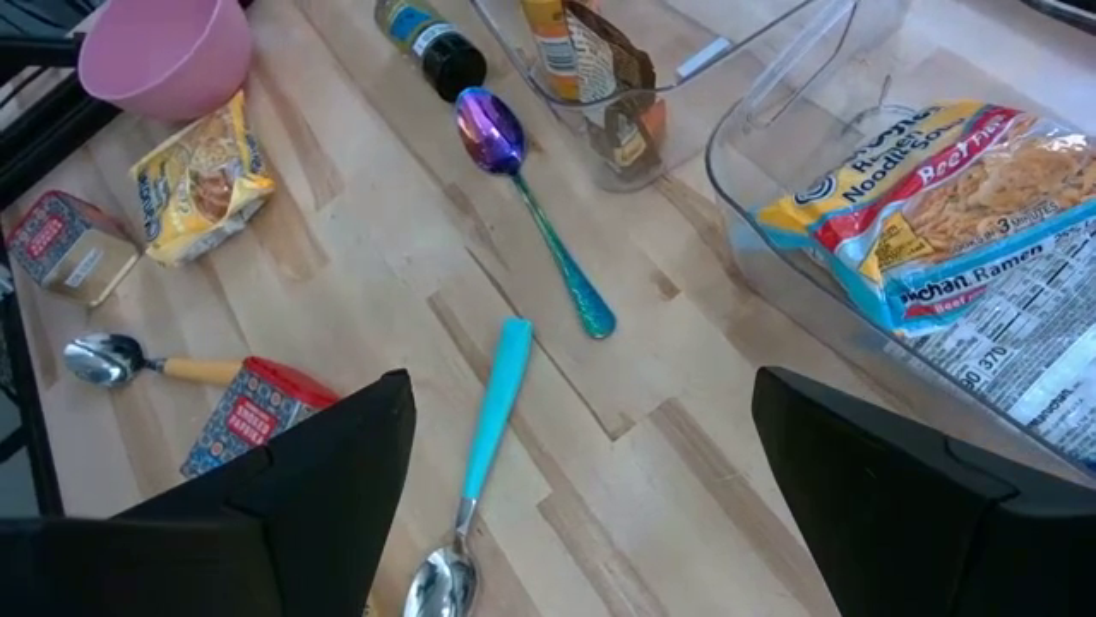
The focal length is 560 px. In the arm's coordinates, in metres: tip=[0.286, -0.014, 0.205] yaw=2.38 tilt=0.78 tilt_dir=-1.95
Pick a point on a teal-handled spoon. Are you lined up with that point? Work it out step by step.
Teal-handled spoon: at (492, 134)
Spot straight below the gripper: (703, 471)
Gap right in the picture ≈ -0.118 m
Gap up in the picture ≈ 0.221 m
Picture right, in the arm's axes = (cos(yaw), sin(yaw)) = (cos(2.38), sin(2.38)) = (-0.724, 0.690)
Picture up, in the arm's axes = (-sin(yaw), cos(yaw)) = (-0.690, -0.724)
Move = gap right · picture right + gap up · picture up = -0.118 · (-0.724, 0.690) + 0.221 · (-0.690, -0.724) = (-0.067, -0.241) m
Target = tip + move = (0.286, -0.014) + (-0.067, -0.241) = (0.219, -0.255) m
Length of the move = √((-0.067)² + (-0.241)²) = 0.250 m
Lined up (within 0.02 m)? 0.250 ≥ 0.02, so no
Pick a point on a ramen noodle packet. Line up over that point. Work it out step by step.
Ramen noodle packet: at (956, 197)
Spot straight below the gripper: (703, 471)
Gap right in the picture ≈ 0.124 m
Gap up in the picture ≈ 0.110 m
Picture right, in the arm's axes = (cos(yaw), sin(yaw)) = (cos(2.38), sin(2.38)) = (-0.724, 0.690)
Picture up, in the arm's axes = (-sin(yaw), cos(yaw)) = (-0.690, -0.724)
Move = gap right · picture right + gap up · picture up = 0.124 · (-0.724, 0.690) + 0.110 · (-0.690, -0.724) = (-0.166, 0.006) m
Target = tip + move = (0.286, -0.014) + (-0.166, 0.006) = (0.120, -0.008) m
Length of the move = √((-0.166)² + 0.006²) = 0.166 m
Lined up to begin with (within 0.02 m)? 0.166 ≥ 0.02, so no
